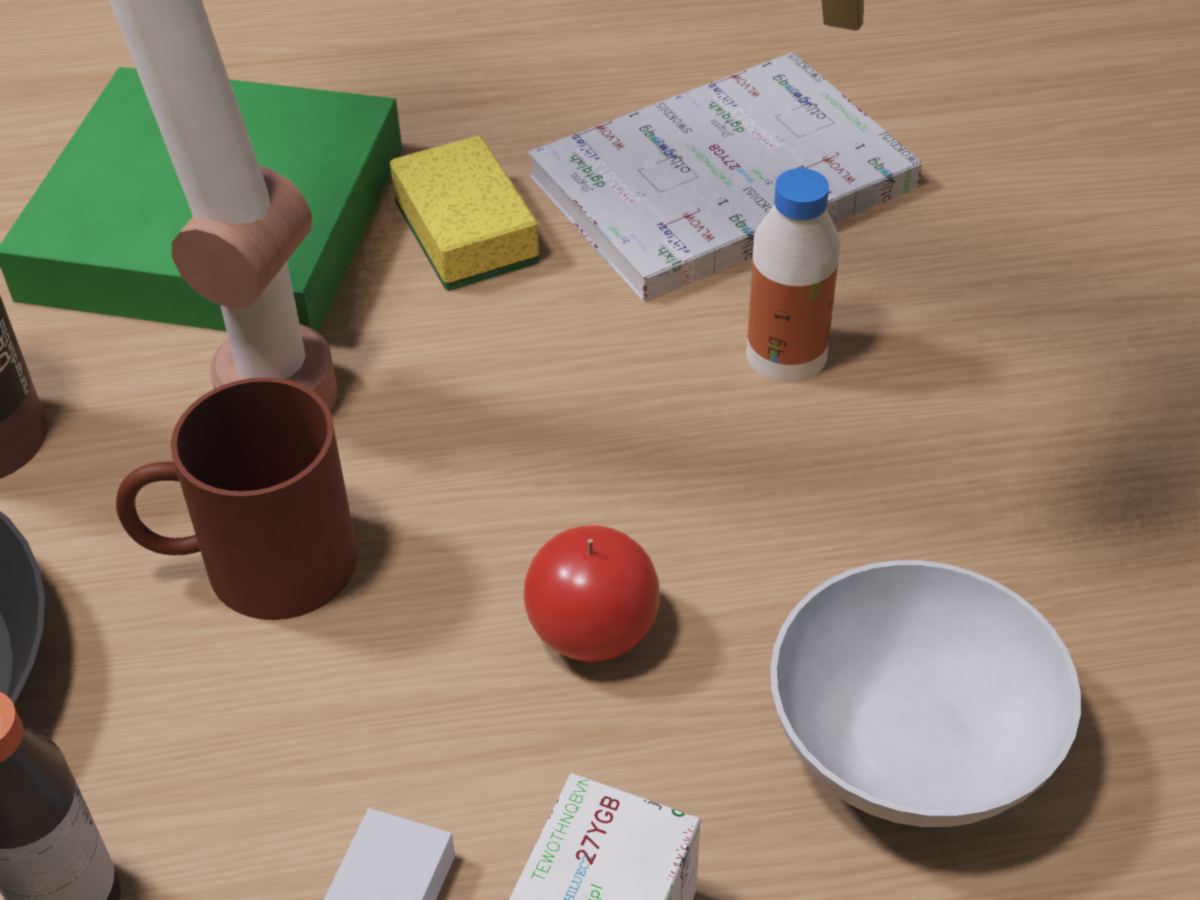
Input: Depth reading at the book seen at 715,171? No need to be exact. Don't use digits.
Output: One hundred fourteen centimetres
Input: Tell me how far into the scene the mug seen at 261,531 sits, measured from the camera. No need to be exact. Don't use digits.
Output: Eighty-seven centimetres
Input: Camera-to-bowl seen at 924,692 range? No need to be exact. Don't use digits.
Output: Eighty-eight centimetres
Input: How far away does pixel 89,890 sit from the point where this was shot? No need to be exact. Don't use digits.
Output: Seventy-eight centimetres
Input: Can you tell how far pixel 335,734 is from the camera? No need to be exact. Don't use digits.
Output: Eighty-seven centimetres
